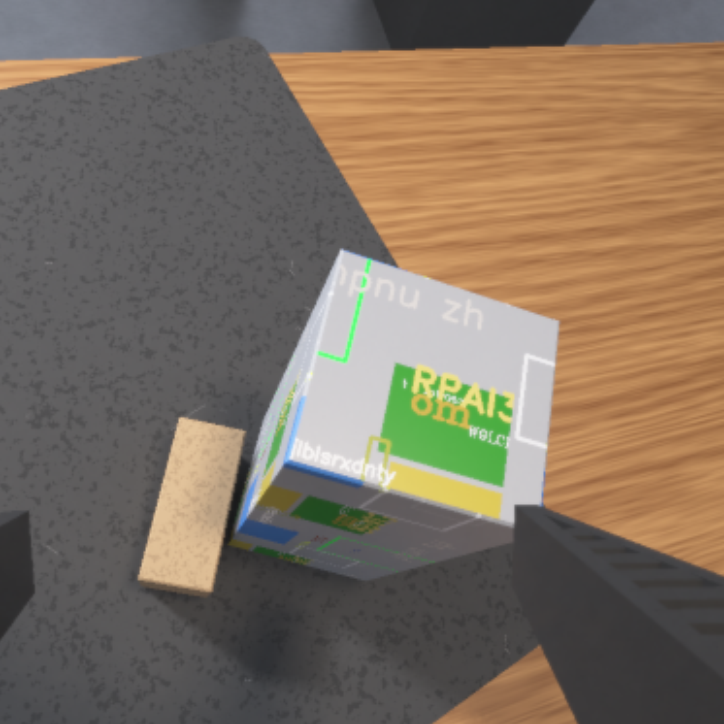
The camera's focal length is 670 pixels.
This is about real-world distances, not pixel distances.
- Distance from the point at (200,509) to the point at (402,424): 119 millimeters
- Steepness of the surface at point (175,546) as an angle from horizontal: 0°
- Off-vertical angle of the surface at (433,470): 90°
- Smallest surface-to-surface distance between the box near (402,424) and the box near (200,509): 4 millimeters
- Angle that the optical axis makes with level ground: 63°
